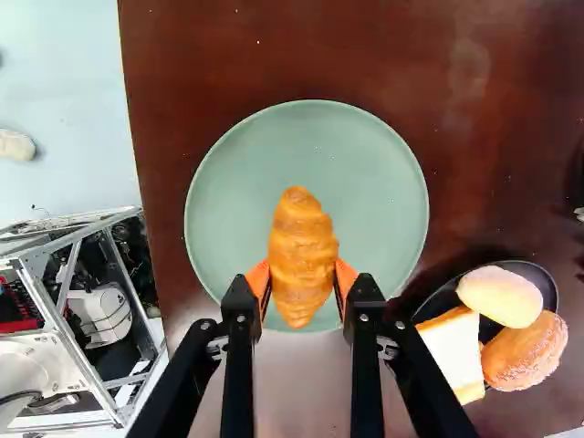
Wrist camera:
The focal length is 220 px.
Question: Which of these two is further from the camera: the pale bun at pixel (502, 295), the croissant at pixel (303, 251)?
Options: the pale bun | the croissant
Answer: the pale bun

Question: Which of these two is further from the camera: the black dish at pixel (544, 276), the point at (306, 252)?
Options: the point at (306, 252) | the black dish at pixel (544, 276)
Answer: the black dish at pixel (544, 276)

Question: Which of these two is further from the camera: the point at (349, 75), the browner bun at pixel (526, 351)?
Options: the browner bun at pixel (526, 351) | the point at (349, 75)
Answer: the browner bun at pixel (526, 351)

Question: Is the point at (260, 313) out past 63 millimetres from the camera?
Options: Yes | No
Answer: Yes

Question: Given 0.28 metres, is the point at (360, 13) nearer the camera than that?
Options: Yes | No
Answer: Yes

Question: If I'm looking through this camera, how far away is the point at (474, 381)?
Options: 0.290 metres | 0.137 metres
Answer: 0.290 metres

